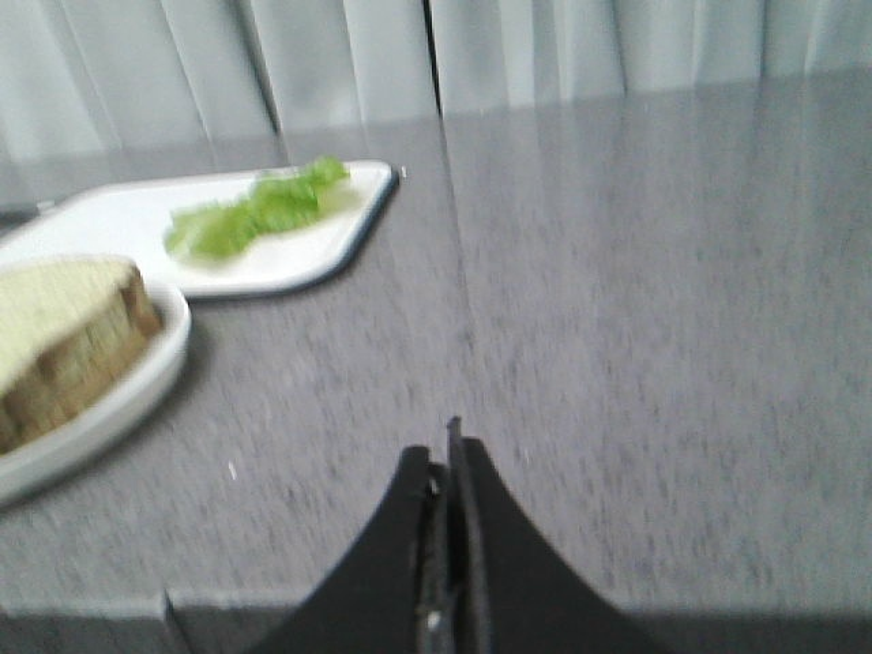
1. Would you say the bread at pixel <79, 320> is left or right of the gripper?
left
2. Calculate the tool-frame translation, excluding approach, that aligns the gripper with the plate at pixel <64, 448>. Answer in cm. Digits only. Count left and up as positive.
+15.0, -7.5
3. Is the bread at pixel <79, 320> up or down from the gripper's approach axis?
down
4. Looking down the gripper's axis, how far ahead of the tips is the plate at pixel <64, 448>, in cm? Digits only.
13.4
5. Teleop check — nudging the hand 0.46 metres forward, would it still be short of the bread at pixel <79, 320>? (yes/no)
No
